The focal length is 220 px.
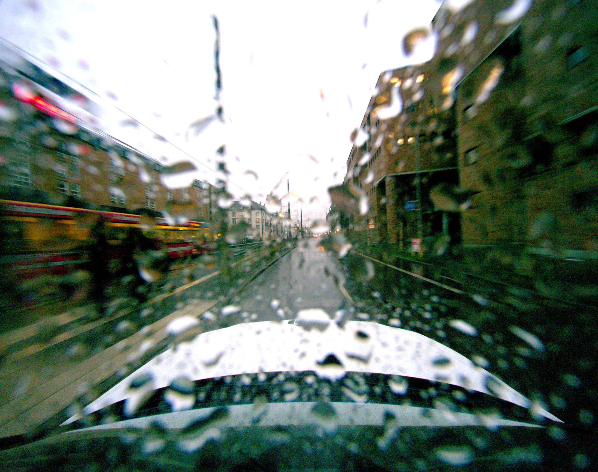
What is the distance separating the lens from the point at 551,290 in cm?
601

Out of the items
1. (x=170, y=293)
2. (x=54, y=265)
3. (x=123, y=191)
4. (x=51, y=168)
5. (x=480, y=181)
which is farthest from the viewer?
(x=123, y=191)

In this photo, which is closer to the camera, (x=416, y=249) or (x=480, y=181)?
(x=416, y=249)

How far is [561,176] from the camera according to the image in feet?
36.2

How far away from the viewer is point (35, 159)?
8.11ft

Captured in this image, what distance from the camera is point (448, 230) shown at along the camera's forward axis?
80.3ft

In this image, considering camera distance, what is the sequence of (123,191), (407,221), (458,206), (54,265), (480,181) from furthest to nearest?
1. (123,191)
2. (407,221)
3. (458,206)
4. (480,181)
5. (54,265)

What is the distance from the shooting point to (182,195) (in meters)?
59.3

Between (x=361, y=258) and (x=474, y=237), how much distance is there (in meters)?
11.3

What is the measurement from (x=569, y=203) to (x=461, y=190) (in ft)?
26.3

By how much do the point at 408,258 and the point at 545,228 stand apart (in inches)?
270

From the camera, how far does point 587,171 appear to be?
33.0ft

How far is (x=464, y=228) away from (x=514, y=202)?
3.73 m

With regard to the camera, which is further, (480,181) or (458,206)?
(458,206)

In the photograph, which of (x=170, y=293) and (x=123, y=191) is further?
(x=123, y=191)

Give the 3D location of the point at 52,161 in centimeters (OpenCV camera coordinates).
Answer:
(-287, -83, 256)

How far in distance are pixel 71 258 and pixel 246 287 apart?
25.3ft

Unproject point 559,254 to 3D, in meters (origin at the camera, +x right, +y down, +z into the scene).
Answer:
(12.91, 0.97, 11.26)

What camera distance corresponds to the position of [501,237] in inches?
602

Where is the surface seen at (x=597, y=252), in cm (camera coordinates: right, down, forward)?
(1291, 75, 981)

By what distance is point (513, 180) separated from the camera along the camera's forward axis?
14808 millimetres

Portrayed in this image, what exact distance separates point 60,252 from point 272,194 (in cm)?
1352

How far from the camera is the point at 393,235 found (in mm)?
27488
